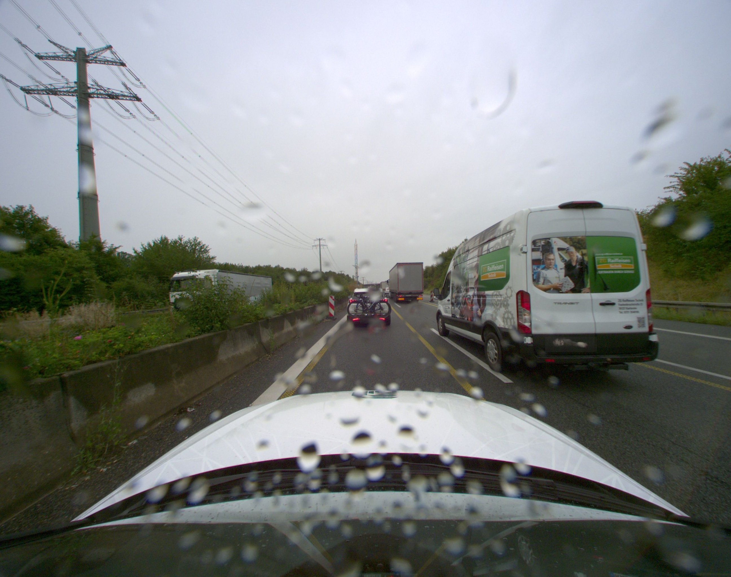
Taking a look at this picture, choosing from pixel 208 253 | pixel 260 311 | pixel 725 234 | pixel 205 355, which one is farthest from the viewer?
pixel 208 253

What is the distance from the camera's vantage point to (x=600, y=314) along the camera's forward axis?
3.72 metres

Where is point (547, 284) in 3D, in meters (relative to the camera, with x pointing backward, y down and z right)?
(-3.80, -0.04, 2.46)

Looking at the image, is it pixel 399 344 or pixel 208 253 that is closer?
pixel 399 344

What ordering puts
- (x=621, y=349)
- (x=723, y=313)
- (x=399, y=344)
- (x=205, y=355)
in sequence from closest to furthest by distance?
(x=621, y=349) → (x=205, y=355) → (x=399, y=344) → (x=723, y=313)

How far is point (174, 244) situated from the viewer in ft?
118

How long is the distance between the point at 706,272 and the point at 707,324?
8.93 meters

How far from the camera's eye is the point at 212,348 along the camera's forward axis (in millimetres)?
4564

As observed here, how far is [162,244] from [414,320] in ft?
154

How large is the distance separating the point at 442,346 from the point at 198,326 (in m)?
5.42

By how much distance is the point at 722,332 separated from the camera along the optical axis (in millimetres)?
8308

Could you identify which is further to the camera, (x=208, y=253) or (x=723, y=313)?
(x=208, y=253)

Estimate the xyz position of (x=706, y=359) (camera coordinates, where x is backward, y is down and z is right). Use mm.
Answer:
(-5390, 1408, 6609)

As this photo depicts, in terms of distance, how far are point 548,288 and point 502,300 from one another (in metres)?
0.86

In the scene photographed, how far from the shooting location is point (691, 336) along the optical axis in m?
7.71

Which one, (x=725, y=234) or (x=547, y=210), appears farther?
(x=725, y=234)

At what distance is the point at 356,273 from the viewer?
202ft

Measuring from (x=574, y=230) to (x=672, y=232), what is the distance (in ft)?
85.7

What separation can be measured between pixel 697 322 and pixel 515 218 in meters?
12.2

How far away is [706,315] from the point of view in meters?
11.1

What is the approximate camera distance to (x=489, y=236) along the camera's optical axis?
5.19 m

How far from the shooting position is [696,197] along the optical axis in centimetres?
1877

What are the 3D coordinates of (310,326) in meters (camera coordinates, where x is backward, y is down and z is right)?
(-10.36, 1.49, -2.28)
